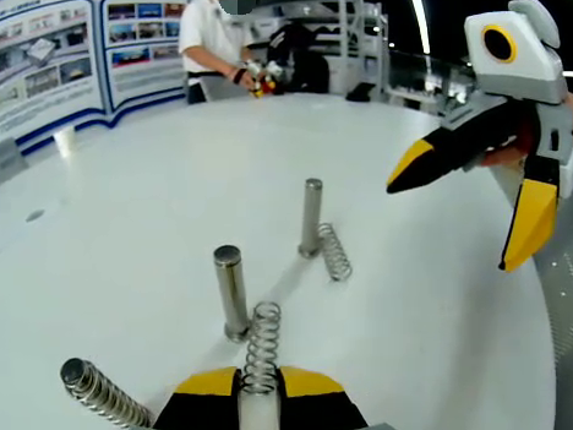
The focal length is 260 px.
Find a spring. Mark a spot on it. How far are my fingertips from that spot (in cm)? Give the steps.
Where the fingertips would meet: at (259, 366), depth ~ 11.6 cm
Spring: at (258, 380), depth ~ 11.1 cm
Forward = object depth - fingertip depth = 11.1 - 11.6 = -0.5 cm
Right of the fingertips ~ 0.0 cm
Down from the fingertips ~ 0.5 cm
Total distance = sqrt(forward**2 + right**2 + down**2) = sqrt((-0.5)**2 + 0.0**2 + 0.5**2) = 0.7 cm
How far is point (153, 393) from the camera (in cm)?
11.2
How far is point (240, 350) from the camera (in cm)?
13.3
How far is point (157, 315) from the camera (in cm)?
15.5
